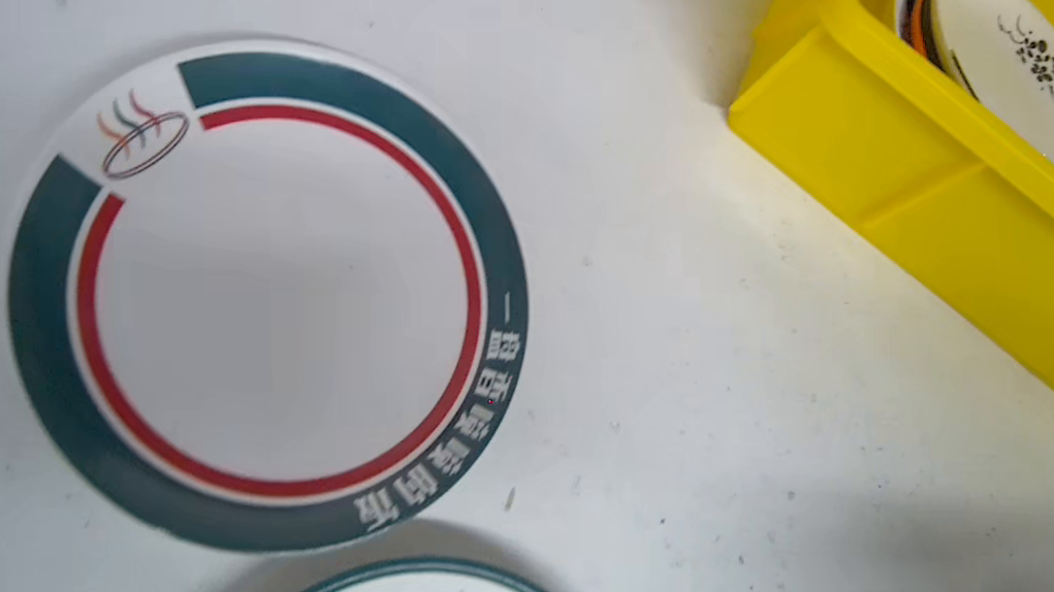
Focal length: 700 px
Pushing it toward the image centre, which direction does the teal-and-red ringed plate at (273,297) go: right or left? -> Right
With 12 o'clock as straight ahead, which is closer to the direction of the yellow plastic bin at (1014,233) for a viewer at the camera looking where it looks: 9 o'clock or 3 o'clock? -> 3 o'clock
